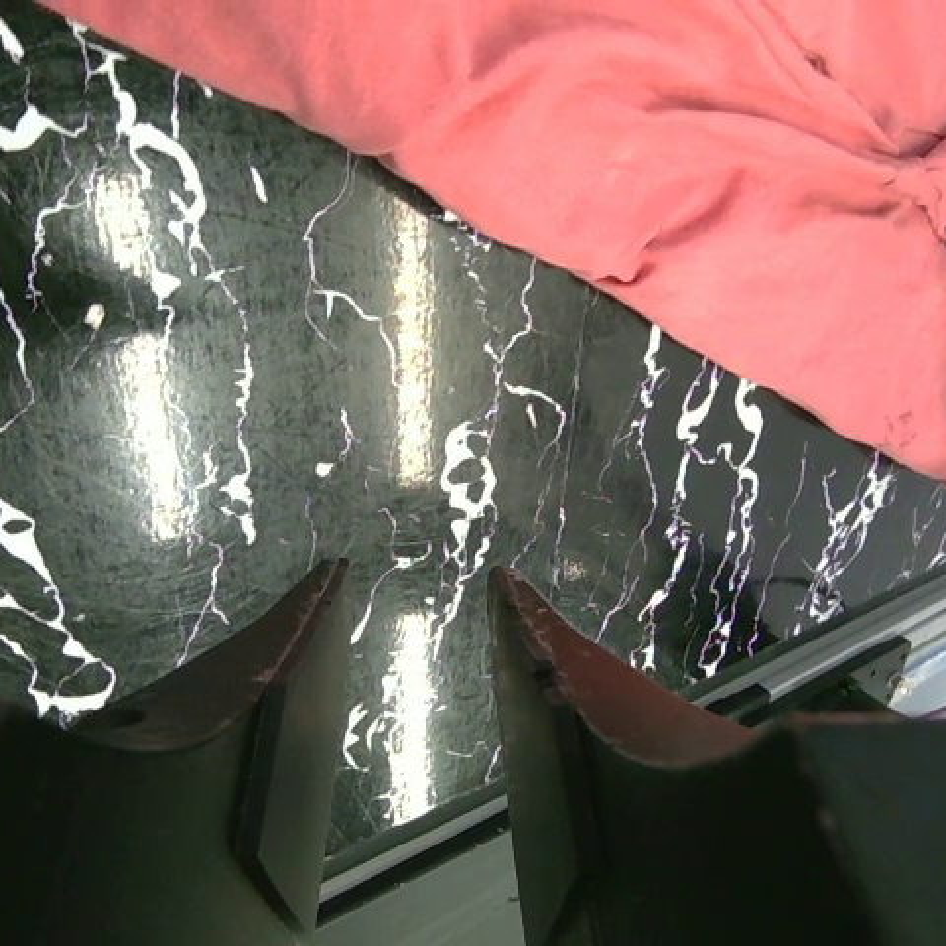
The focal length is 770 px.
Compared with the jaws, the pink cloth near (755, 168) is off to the right.
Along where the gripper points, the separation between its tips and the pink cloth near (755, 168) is 203 mm.
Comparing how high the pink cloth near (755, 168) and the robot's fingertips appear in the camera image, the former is higher.
